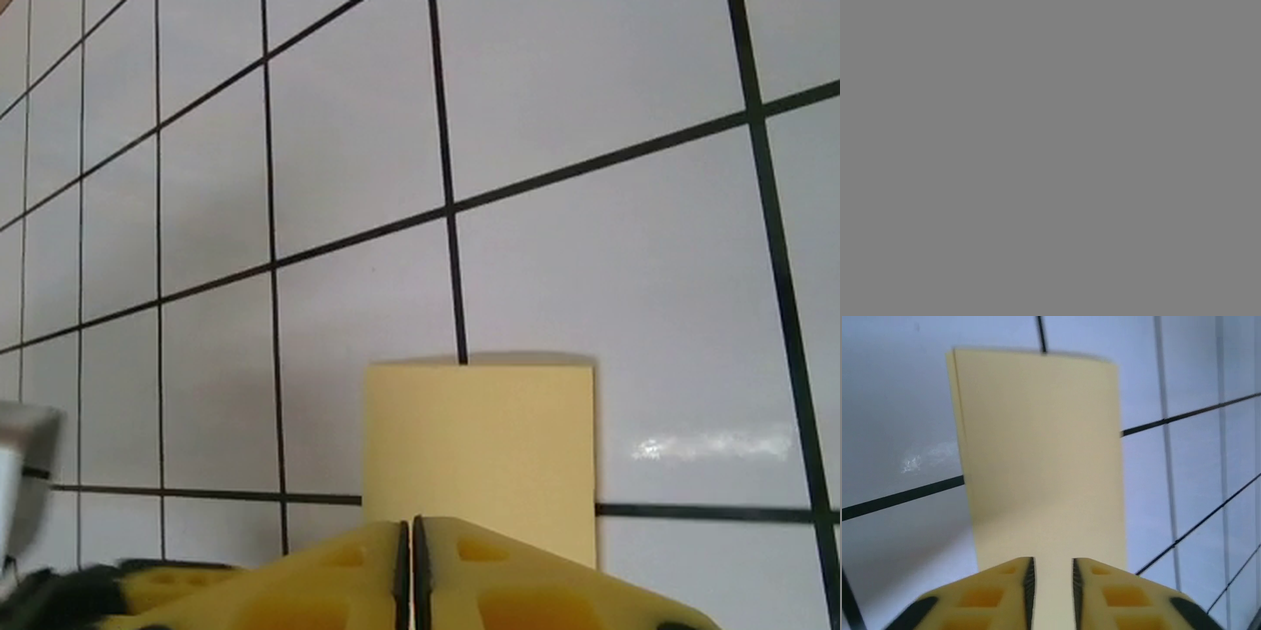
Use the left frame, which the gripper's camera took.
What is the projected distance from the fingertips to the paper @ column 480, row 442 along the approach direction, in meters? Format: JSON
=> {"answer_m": 0.112}
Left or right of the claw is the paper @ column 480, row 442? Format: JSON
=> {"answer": "right"}
